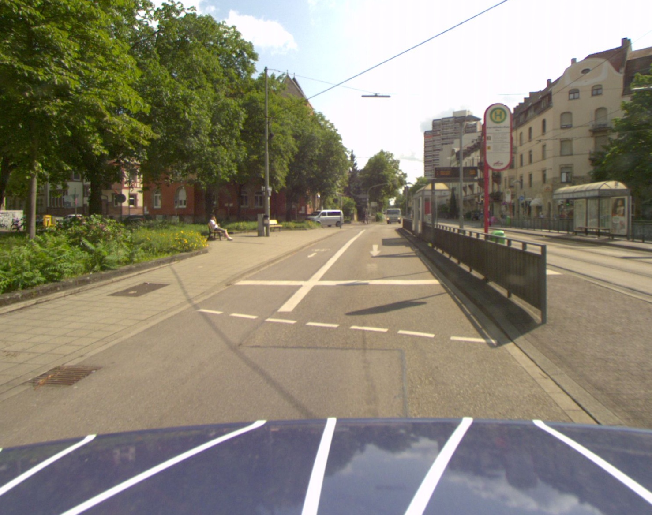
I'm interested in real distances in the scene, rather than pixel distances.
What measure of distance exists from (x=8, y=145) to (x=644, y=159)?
39.8 meters

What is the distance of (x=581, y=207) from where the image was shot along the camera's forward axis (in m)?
23.3

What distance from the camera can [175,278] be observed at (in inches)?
403

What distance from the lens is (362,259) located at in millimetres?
14080

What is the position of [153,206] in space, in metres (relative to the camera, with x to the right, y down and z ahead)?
(-21.83, -6.61, 50.90)

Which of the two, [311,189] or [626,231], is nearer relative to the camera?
[626,231]

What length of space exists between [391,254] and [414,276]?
5371mm

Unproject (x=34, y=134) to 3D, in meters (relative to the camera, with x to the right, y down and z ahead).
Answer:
(-7.39, -3.12, 10.05)

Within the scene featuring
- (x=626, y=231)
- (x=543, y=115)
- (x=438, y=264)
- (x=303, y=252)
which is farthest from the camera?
(x=543, y=115)

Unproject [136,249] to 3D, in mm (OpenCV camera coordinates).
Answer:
(-5902, -294, 12637)

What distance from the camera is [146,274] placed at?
34.5ft

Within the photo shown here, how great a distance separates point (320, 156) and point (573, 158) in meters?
33.1

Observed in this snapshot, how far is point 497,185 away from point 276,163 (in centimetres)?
5959

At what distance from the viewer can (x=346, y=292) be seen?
27.9 ft

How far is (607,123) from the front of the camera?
45903 mm

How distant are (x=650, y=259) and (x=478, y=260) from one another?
942cm

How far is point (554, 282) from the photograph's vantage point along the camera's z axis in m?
8.20

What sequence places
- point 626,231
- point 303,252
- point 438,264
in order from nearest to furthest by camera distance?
point 438,264
point 303,252
point 626,231

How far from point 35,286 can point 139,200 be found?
5955 centimetres

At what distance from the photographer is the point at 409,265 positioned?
480 inches

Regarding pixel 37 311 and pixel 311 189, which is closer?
pixel 37 311

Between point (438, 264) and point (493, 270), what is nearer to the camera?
point (493, 270)

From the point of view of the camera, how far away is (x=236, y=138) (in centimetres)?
2603
